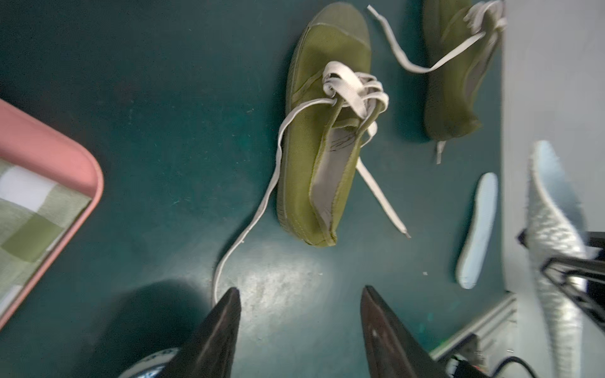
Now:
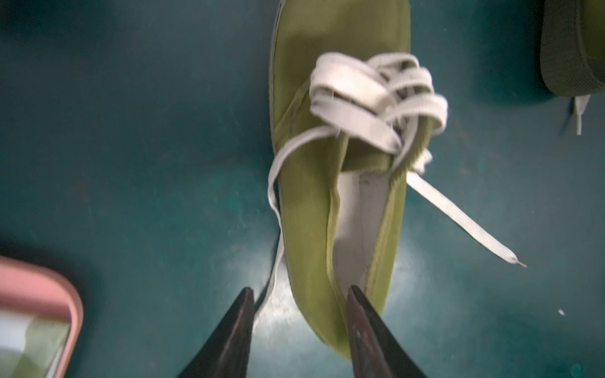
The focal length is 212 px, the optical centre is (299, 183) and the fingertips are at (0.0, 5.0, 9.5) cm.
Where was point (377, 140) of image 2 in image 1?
[356, 108]
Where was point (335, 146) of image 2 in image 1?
[331, 111]
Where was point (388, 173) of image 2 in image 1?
[354, 134]
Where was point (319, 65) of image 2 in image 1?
[330, 65]
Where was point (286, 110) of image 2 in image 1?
[301, 86]
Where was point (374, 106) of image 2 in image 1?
[357, 92]
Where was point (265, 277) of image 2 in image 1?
[254, 205]
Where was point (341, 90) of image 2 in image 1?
[343, 78]
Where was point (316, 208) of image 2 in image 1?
[308, 151]
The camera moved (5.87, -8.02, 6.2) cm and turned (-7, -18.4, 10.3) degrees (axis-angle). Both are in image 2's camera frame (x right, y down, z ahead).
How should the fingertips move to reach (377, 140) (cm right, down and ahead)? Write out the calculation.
Match in image 1: (356, 108)
Lens distortion: small, but non-square pixels can throw off triangulation
Depth ≈ 9.7 cm
Right of the camera ≈ 3.5 cm
Down from the camera ≈ -1.8 cm
From the fingertips = (right, down, depth) − fingertips = (3.5, -1.8, 9.7) − (0.0, 5.0, 9.5) = (3.5, -6.8, 0.2) cm
Would closing now pinch that exact spot? no
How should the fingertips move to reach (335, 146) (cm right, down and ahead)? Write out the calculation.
Match in image 1: (331, 111)
Lens distortion: small
With the camera's turn undone = (331, 111) rotated by (7, 18.4, -10.3) degrees = (392, 59)
Parallax in y = 59 − 146 = -87 px
Pixels from centre = 59 − 183 = -124 px
Depth = (focal length × move down − pixels from centre × move ahead) / parallax = (212 × (-8.02) − (-124) × 6.2) / (-87) = (-1700.24 − (-768.8)) / (-87) = -931.44 / (-87) = 10.7 cm
Right of the camera ≈ 1.8 cm
Down from the camera ≈ -1.7 cm
From the fingertips = (right, down, depth) − fingertips = (1.8, -1.7, 10.7) − (0.0, 5.0, 9.5) = (1.8, -6.7, 1.2) cm
Would closing now pinch that exact spot? no
